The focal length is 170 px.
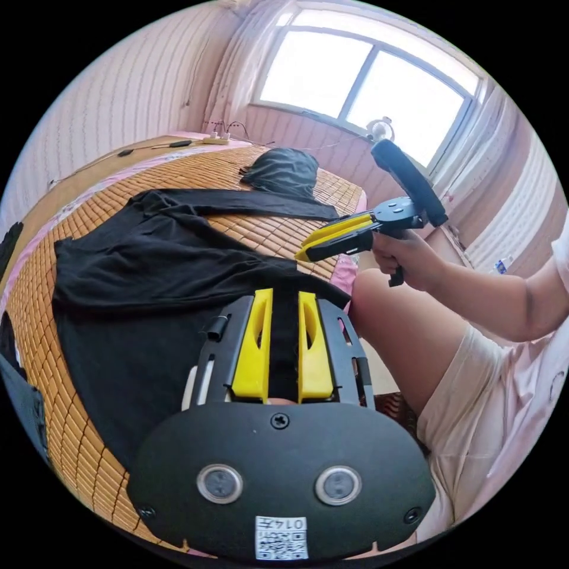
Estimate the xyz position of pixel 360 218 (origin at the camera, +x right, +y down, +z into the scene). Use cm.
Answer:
(9.3, -9.1, 19.1)

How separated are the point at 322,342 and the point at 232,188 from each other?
47.5cm

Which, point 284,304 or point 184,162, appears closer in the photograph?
point 284,304

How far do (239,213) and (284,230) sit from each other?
0.108 meters

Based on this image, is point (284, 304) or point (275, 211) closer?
point (284, 304)

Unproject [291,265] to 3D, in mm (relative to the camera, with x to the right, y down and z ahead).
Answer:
(6, -40, 276)

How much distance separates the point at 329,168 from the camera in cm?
118.7

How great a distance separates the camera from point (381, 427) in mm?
40

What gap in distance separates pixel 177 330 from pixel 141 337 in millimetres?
48

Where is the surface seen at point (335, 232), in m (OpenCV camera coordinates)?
(0.060, -0.071, 0.198)

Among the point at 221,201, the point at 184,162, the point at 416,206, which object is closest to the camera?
the point at 416,206

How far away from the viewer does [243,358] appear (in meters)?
0.072

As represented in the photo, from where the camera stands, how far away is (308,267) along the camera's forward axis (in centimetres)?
29.3

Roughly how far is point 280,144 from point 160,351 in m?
1.721

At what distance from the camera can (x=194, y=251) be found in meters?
0.228

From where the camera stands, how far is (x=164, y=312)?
0.174m

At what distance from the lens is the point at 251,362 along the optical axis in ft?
0.231

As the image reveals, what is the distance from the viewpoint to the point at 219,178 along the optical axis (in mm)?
429

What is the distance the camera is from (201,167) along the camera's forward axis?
461 mm

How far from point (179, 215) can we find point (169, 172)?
344mm

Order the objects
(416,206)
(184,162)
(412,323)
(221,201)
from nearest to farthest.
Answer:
(416,206)
(412,323)
(221,201)
(184,162)

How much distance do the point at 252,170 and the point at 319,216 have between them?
0.862ft

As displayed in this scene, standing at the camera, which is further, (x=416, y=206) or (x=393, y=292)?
(x=393, y=292)
